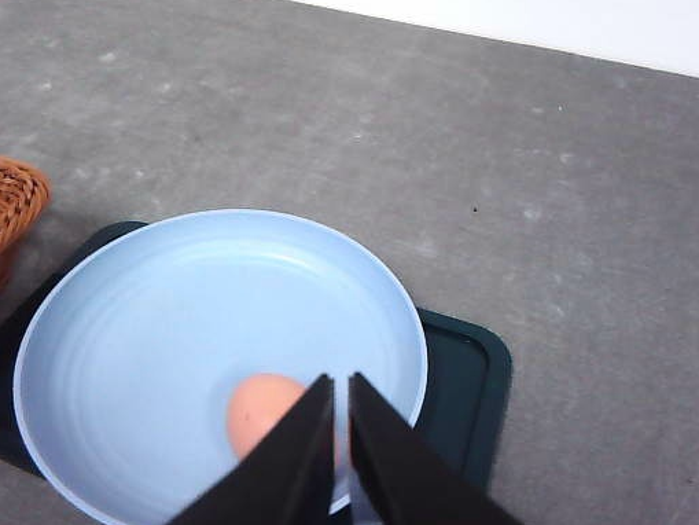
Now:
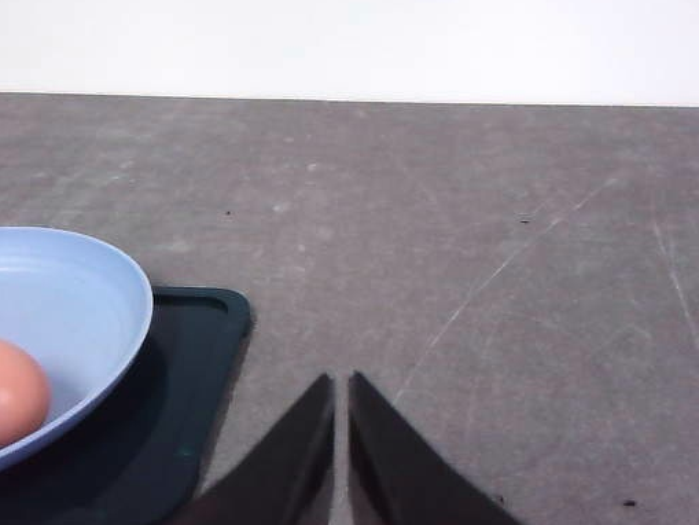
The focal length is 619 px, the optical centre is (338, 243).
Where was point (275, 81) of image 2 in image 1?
[525, 24]
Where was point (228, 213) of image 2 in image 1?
[476, 211]
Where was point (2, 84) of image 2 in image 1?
out of view
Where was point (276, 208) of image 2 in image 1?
[527, 213]
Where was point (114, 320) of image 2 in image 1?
[380, 351]
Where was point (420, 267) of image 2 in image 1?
[697, 339]
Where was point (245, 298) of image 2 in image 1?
[506, 347]
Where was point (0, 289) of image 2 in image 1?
[269, 280]
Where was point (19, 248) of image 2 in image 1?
[288, 238]
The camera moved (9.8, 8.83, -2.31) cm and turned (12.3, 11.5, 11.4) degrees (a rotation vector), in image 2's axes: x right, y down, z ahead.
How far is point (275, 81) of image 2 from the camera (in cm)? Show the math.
Same point in image 1: (525, 24)
Lens distortion: small
Corrected for the turn = (525, 24) rotated by (-12.3, -11.5, -11.4) degrees = (360, 151)
Parallax in x = 360 − 275 = 85 px
Pixels from centre = 360 − 338 = 22 px
Depth = (focal length × move right − pixels from centre × move ahead) ÷ parallax = (619 × 9.8 − 22 × (-2.31)) ÷ 85 = (6066.2 − (-50.82)) ÷ 85 = 6117.02 ÷ 85 = 72.0 cm
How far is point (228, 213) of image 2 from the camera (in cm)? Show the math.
Same point in image 1: (476, 211)
Lens distortion: small
Corrected for the turn = (476, 211) rotated by (-12.3, -11.5, -11.4) degrees = (355, 329)
Parallax in x = 355 − 228 = 127 px
Pixels from centre = 355 − 338 = 17 px
Depth = (focal length × move right − pixels from centre × move ahead) ÷ parallax = (619 × 9.8 − 17 × (-2.31)) ÷ 127 = (6066.2 − (-39.27)) ÷ 127 = 6105.47 ÷ 127 = 48.1 cm
